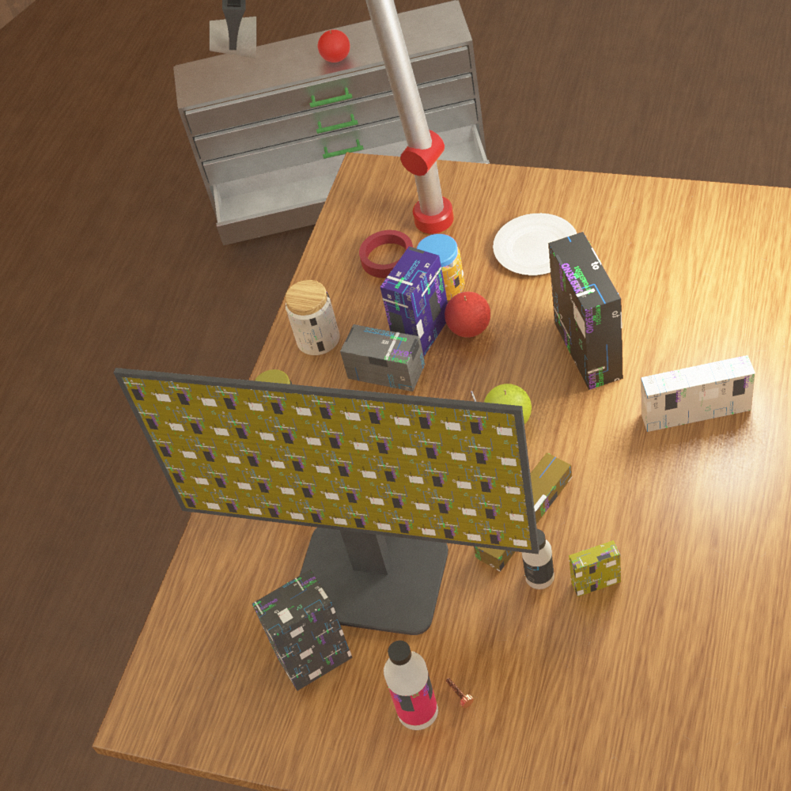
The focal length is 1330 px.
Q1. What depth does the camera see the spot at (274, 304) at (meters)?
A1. 3.28

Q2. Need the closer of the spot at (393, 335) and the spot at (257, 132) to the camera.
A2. spot at (393, 335)

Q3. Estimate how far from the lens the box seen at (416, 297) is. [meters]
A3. 2.20

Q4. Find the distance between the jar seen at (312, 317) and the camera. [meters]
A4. 2.26

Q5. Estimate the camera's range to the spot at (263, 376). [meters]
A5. 2.18

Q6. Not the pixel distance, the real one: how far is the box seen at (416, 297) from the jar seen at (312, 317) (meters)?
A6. 0.19

